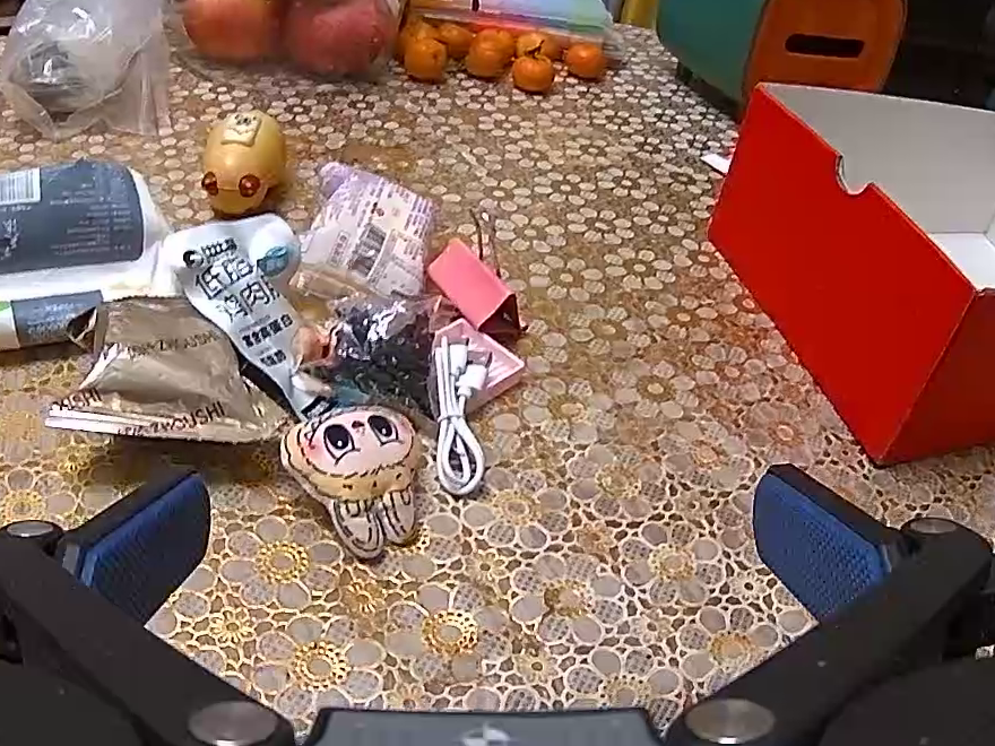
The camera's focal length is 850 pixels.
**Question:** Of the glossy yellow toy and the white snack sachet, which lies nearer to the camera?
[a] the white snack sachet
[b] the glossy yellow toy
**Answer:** a

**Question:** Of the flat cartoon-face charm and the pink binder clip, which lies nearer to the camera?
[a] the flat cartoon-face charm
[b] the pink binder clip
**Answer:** a

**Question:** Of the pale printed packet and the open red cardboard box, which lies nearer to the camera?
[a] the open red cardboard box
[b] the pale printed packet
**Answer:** a

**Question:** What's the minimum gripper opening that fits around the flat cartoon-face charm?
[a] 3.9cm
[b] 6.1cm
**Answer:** b

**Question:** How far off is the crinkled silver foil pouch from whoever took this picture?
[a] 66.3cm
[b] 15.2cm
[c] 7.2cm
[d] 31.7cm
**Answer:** d

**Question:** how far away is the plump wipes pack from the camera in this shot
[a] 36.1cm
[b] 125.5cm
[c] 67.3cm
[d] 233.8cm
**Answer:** a

